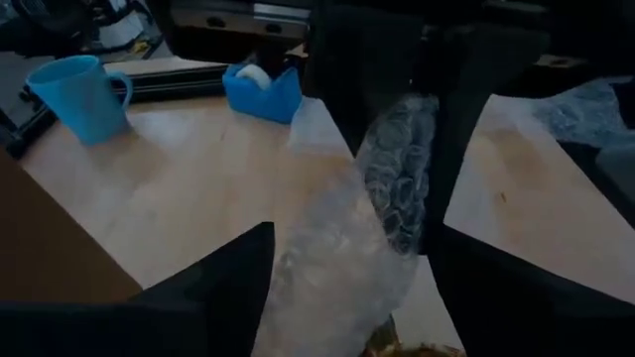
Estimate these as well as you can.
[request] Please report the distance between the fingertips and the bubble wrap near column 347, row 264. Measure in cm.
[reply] Approximately 1.0 cm.
